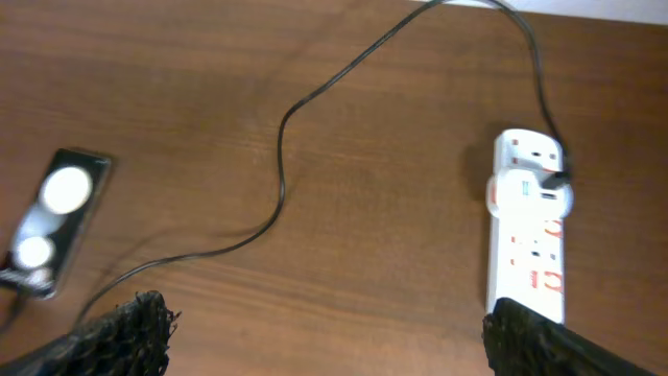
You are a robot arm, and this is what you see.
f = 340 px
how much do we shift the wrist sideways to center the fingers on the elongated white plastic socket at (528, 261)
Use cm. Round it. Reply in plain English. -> 19 centimeters to the right, more or less.
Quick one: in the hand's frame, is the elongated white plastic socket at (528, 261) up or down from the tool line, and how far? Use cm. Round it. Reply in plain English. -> The gripper should go 13 centimeters down.
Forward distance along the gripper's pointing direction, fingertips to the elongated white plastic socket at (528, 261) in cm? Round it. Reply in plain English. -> 20 centimeters more.
